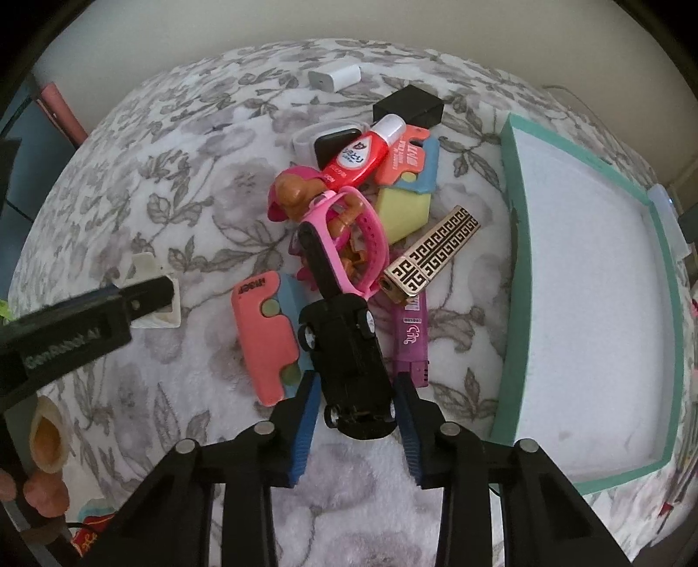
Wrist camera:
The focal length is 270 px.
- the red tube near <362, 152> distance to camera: 154 millimeters.
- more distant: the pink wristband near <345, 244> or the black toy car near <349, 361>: The pink wristband.
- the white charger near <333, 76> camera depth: 196 millimeters.
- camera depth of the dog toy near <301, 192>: 132 millimeters.
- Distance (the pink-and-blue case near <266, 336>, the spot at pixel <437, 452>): 98 millimeters.
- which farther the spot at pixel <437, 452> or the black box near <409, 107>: The black box near <409, 107>.
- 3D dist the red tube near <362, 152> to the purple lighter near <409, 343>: 123 millimeters.
